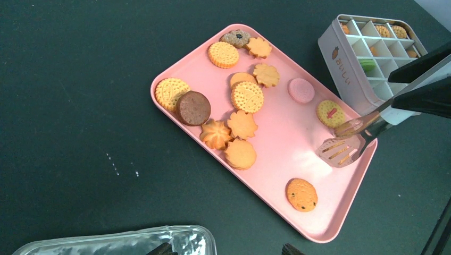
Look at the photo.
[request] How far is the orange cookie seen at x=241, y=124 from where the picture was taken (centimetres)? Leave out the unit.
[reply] 30.7
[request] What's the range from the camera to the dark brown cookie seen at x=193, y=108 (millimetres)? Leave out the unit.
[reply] 286
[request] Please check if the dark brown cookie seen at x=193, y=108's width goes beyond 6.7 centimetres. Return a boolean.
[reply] False
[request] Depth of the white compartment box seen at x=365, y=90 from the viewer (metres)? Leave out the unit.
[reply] 0.355
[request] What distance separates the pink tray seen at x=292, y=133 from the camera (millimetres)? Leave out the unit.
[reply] 338
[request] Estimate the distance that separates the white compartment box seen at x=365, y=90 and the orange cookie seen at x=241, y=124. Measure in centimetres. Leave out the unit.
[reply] 20.8
